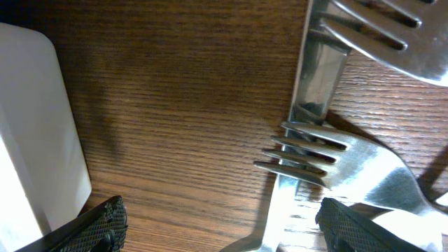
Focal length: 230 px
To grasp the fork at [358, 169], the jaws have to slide right.
